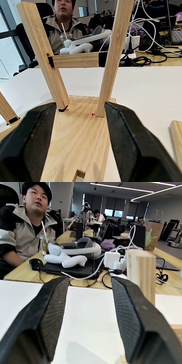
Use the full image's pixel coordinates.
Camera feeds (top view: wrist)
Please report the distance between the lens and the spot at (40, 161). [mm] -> about 65 millimeters
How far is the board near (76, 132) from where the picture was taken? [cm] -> about 20.0 centimeters
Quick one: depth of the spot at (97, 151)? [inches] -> about 6.6 inches
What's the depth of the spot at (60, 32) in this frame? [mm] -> about 1070 millimeters
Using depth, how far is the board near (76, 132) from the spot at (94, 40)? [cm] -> about 61.1 centimeters
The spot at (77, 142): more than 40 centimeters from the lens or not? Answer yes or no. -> no
